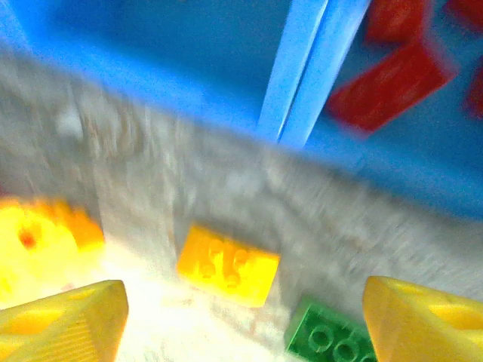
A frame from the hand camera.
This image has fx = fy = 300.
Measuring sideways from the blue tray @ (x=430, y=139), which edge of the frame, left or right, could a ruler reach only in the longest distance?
Left.
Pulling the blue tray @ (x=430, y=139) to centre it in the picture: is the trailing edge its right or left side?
Right.
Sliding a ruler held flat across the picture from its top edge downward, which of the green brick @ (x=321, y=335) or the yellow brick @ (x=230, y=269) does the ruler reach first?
The yellow brick.
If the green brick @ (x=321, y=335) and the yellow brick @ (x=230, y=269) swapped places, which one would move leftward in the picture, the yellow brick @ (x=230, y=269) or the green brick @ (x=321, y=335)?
The green brick.
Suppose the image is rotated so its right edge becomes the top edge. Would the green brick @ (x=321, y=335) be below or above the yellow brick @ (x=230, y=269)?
Above.
